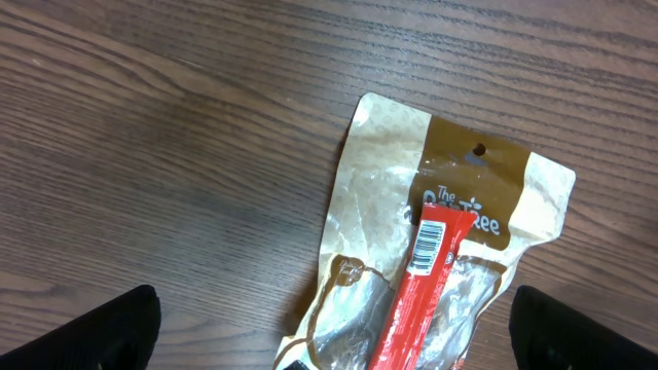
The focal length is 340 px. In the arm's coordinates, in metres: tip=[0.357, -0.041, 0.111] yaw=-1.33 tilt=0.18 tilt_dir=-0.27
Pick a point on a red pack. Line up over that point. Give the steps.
Red pack: pixel (446, 222)
Spot straight below the gripper: (312, 183)
Offset right in the picture ≈ 0.074 m
Offset up in the picture ≈ -0.013 m
Picture right, in the arm's axes = (cos(yaw), sin(yaw)) = (cos(-1.33), sin(-1.33)) = (0.238, -0.971)
Picture up, in the arm's axes = (-sin(yaw), cos(yaw)) = (0.971, 0.238)
Move = offset right × picture right + offset up × picture up = 0.074 × (0.238, -0.971) + (-0.013) × (0.971, 0.238) = (0.005, -0.075) m
New position = tip + move = (0.357, -0.041) + (0.005, -0.075) = (0.362, -0.116) m
Length of the move = √(0.005² + (-0.075)²) = 0.075 m
Already lined up (within 0.02 m)? 0.075 ≥ 0.02, so no
